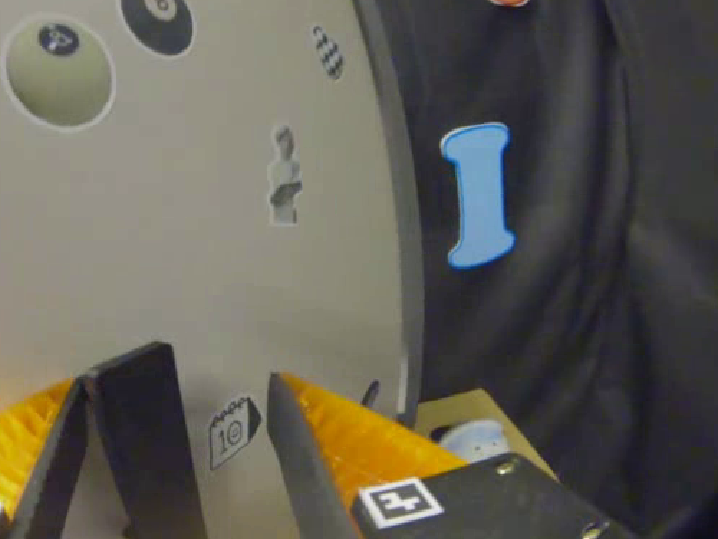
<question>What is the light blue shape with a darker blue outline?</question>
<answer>It looks like a cutout of the capital letter I.</answer>
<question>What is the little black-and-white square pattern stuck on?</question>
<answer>It is on the black part of the gripper, next to the orange piece on the right.</answer>
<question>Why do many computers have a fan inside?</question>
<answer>The fan moves air through the computer to keep its parts from overheating.</answer>
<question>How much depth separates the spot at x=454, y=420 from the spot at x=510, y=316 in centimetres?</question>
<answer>26.3 cm.</answer>
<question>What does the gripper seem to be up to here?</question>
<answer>Reaching toward a sticker-covered surface</answer>
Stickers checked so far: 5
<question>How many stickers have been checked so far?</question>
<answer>So far, 5 stickers have been checked.</answer>
